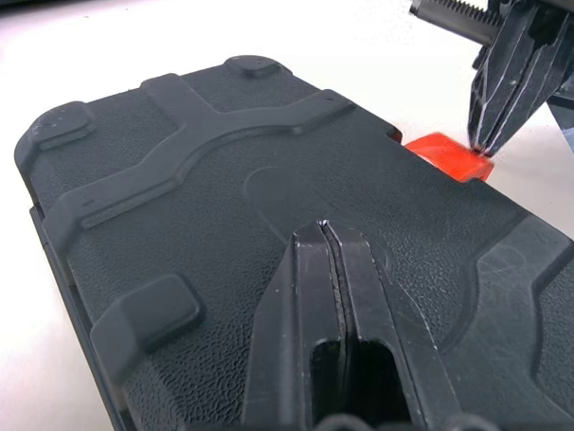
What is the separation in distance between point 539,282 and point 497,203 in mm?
33

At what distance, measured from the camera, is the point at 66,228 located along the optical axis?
0.117 meters

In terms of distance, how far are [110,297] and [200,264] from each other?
0.025m

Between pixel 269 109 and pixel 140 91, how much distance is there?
0.212 ft

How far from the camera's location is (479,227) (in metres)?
0.122

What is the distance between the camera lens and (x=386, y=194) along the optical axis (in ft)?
0.432

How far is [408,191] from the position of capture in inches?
5.23

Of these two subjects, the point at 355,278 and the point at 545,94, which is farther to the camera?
the point at 545,94

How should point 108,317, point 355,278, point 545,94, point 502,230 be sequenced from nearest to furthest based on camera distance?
point 355,278 → point 108,317 → point 502,230 → point 545,94

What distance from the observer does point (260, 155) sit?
0.471 ft

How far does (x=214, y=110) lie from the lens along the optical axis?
16.5 centimetres

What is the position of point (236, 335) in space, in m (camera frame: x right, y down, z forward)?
(-0.013, 0.030, 0.094)

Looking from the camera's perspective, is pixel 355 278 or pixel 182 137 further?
pixel 182 137

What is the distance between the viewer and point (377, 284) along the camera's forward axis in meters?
0.068

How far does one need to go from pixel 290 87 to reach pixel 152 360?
0.139 metres

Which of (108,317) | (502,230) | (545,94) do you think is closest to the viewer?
(108,317)

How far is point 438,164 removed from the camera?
14.8cm

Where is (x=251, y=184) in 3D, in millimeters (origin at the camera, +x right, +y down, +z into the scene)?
(-12, -11, 132)

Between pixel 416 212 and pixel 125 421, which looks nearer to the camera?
pixel 125 421

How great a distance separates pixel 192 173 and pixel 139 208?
23mm

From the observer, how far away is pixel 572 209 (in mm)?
214

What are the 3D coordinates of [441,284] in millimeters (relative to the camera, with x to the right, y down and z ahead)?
(44, 20, 106)
